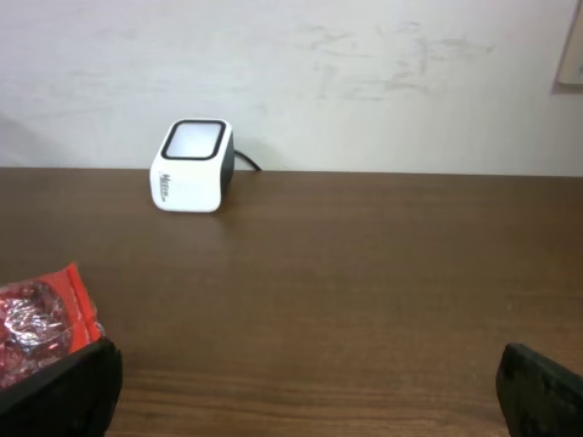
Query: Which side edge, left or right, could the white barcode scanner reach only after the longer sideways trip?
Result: right
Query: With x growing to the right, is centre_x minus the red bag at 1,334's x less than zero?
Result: no
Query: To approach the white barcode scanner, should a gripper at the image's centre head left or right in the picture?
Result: left
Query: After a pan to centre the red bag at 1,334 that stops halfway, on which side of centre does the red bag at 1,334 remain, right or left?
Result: left
